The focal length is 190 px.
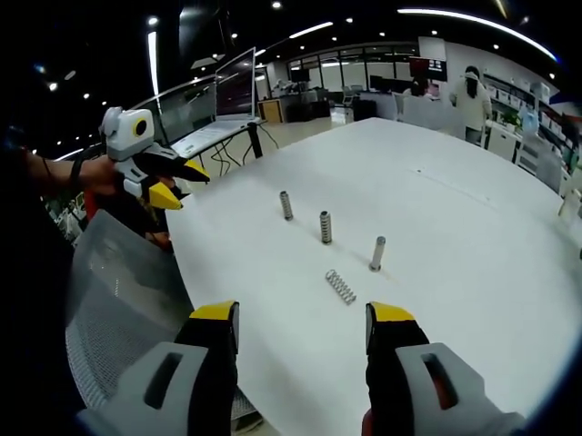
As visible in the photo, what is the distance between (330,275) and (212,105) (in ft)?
20.336

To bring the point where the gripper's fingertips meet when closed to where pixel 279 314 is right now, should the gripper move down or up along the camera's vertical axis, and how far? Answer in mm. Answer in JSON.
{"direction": "down", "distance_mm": 56}

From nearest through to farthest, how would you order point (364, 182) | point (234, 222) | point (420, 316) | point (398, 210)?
point (420, 316) → point (398, 210) → point (234, 222) → point (364, 182)

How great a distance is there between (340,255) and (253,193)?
0.934 feet

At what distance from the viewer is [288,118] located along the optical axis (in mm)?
4526

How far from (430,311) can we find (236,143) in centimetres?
431.8

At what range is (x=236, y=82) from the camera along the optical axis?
0.499 metres

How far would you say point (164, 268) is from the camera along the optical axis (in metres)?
0.364

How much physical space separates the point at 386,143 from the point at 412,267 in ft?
1.781

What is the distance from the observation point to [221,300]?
0.248 meters

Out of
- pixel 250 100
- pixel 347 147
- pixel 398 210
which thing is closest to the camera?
pixel 398 210

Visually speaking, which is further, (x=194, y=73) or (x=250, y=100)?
(x=194, y=73)

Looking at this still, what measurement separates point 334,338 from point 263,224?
24.3cm

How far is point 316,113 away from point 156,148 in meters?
5.183

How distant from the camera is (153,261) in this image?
34.6cm

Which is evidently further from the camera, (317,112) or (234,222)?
(317,112)

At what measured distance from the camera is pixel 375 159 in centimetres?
52.2

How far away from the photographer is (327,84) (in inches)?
184.06

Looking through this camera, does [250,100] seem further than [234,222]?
Yes

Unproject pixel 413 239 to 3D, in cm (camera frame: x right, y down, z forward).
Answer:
(18.8, 2.9, 27.6)

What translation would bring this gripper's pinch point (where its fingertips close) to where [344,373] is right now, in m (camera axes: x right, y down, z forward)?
(0.044, 0.099, 0.028)

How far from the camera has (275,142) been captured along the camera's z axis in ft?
10.921

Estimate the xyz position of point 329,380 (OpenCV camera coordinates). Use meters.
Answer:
(0.033, 0.167, 0.150)

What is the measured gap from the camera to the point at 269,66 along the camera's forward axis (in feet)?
14.741

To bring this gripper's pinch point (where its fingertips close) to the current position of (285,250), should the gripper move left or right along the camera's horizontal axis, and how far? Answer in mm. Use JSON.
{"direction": "left", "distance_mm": 26}

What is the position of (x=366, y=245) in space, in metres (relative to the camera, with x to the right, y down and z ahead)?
(0.106, 0.037, 0.286)

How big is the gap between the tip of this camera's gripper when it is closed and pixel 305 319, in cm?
10.5
